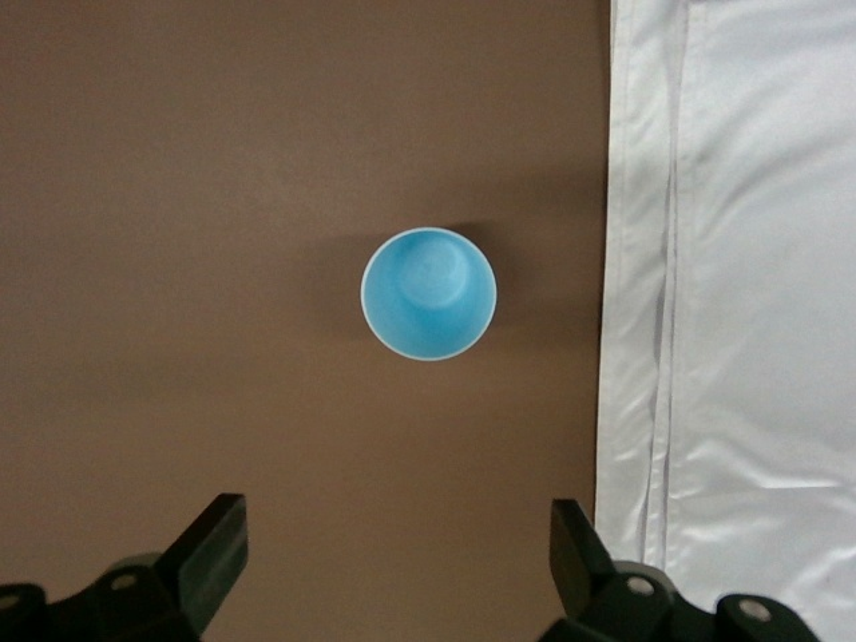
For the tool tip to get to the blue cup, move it 0.01 m to the right, 0.07 m up and 0.22 m forward.
